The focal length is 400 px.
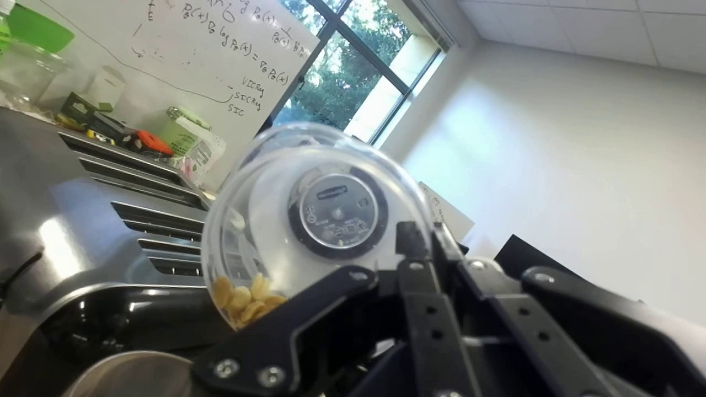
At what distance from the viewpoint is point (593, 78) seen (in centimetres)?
337.4

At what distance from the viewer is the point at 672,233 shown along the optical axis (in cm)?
265.0

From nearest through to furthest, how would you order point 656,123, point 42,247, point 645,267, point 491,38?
point 42,247 → point 645,267 → point 656,123 → point 491,38

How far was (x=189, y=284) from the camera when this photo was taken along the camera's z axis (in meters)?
0.270

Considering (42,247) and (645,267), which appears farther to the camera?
(645,267)

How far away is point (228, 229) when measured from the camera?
0.597ft

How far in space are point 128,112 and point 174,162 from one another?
242 millimetres

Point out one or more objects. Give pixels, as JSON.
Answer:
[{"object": "small clear bowl", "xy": [337, 213]}]

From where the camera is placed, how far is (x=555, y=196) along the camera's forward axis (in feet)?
10.616

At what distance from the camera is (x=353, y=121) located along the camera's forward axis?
15.205ft

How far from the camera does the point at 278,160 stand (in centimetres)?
18.9

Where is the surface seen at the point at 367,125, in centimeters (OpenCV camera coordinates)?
(16.7, -85.8, 464.9)

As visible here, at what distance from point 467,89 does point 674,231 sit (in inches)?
90.09

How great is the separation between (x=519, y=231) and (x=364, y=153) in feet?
11.269

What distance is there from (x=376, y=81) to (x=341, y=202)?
14.883 ft

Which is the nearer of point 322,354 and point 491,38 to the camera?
point 322,354

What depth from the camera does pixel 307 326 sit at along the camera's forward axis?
0.097 meters

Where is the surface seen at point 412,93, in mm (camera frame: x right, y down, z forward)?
(664, -1185, 4498)
